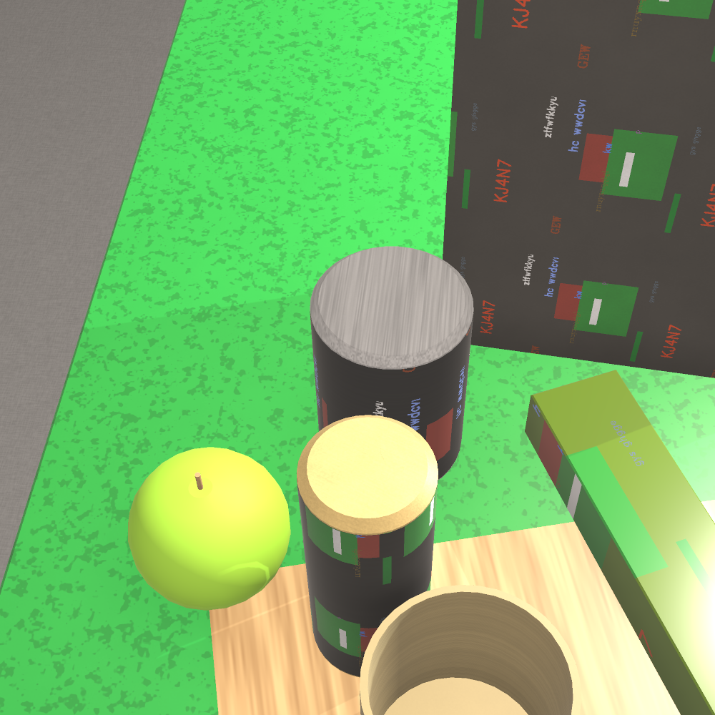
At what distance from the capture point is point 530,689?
0.470 m

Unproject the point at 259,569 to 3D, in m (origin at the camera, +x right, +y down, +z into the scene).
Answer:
(-0.043, 0.093, 0.492)

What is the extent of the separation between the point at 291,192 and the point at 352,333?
243mm

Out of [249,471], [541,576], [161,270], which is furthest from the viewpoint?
[161,270]

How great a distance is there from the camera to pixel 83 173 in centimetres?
182.6

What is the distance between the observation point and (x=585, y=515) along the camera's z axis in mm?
535

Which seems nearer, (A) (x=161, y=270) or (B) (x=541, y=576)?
(B) (x=541, y=576)

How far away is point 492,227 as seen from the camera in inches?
21.86

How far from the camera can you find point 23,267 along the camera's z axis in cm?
169.2

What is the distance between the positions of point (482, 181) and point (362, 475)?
0.606 ft

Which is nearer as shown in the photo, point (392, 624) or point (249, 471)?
point (392, 624)

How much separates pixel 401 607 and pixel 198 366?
0.771 ft

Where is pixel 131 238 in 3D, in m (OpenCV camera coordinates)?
(-0.138, -0.073, 0.687)

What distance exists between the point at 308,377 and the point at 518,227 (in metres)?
0.145

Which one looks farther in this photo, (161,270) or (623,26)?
(161,270)

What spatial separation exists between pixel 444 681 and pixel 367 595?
0.085 metres

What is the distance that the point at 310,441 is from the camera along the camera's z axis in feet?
1.399

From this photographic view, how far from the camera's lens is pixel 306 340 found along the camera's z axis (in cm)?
63.2

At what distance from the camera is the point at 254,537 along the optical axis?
1.596 ft

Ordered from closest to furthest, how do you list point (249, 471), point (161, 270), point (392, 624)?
point (392, 624), point (249, 471), point (161, 270)

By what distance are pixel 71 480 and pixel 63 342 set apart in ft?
3.482

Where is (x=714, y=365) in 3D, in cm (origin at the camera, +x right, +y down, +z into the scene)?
(19.2, 0.4, 60.1)

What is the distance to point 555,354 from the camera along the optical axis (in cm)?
61.9
